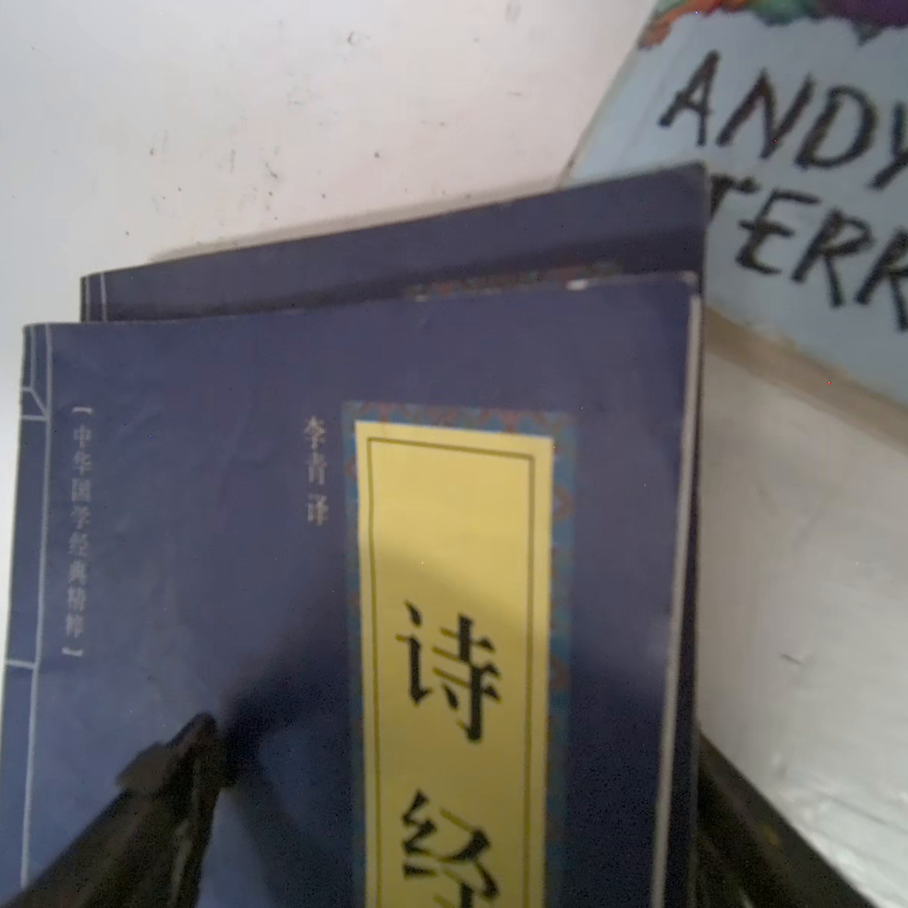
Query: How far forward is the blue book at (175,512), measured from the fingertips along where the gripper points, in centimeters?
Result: 2.5
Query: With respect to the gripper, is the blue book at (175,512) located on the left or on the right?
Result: left
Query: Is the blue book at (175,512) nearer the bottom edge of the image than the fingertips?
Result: no
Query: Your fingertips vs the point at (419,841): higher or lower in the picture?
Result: higher
